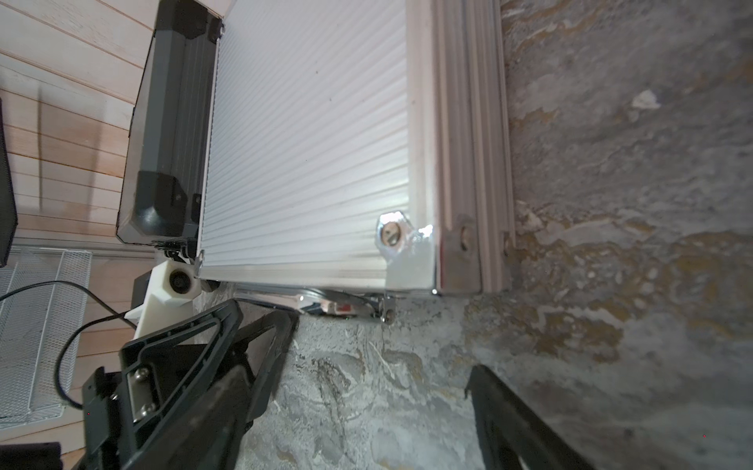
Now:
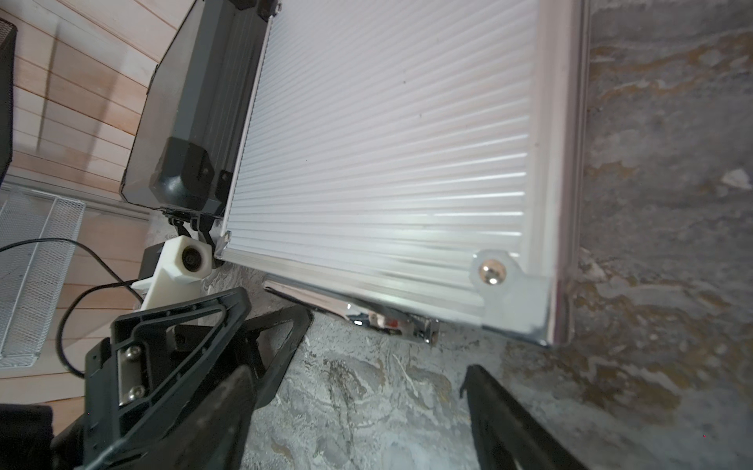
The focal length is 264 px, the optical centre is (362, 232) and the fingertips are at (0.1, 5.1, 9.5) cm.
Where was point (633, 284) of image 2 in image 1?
[567, 226]
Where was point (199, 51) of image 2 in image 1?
[155, 83]
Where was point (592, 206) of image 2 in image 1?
[522, 157]
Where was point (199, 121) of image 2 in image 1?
[164, 151]
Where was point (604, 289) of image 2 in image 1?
[542, 237]
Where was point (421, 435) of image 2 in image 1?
[401, 417]
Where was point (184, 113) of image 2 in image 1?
[150, 146]
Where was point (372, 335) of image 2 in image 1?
[349, 326]
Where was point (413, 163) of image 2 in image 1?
[330, 148]
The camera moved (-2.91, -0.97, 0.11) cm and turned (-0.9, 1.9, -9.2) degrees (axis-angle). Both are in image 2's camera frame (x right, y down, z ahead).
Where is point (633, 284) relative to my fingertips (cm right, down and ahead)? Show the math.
In image 1: (567, 226)
Lens distortion: small
Without the rotation = (567, 226) rotated by (0.9, -1.9, 9.2) degrees = (552, 253)
Parallax in x = 552 - 633 = -81 px
Pixels from centre = 552 - 362 = 190 px
Depth = (focal length * move right - pixels from centre * move ahead) / parallax = (264 * (-2.91) - 190 * 0.11) / (-81) = (-768.24 - 20.9) / (-81) = -789.14 / (-81) = 9.7 cm
Right of the camera = (x - centre x) * depth / focal length = (633 - 362) * 9.7 / 264 = 10.0 cm
Down from the camera = (y - centre y) * depth / focal length = (284 - 232) * 9.7 / 264 = 1.9 cm
Offset = (right, down, depth) - fingertips = (10.0, 1.9, 9.7) - (0.1, 5.1, 9.5) = (9.9, -3.2, 0.2) cm
If I closed now, would that point be between the fingertips? no
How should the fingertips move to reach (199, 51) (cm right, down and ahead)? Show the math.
In image 1: (155, 83)
Lens distortion: small
Without the rotation = (155, 83) rotated by (0.9, -1.9, 9.2) degrees = (166, 40)
Parallax in x = 166 - 199 = -33 px
Pixels from centre = 166 - 362 = -196 px
Depth = (focal length * move right - pixels from centre * move ahead) / parallax = (264 * (-2.91) - (-196) * 0.11) / (-33) = (-768.24 - (-21.56)) / (-33) = -746.68 / (-33) = 22.6 cm
Right of the camera ~ -13.9 cm
Down from the camera ~ -14.5 cm
Offset = (right, down, depth) - fingertips = (-13.9, -14.5, 22.6) - (0.1, 5.1, 9.5) = (-14.0, -19.6, 13.1) cm
If I closed now, would that point be between the fingertips? no
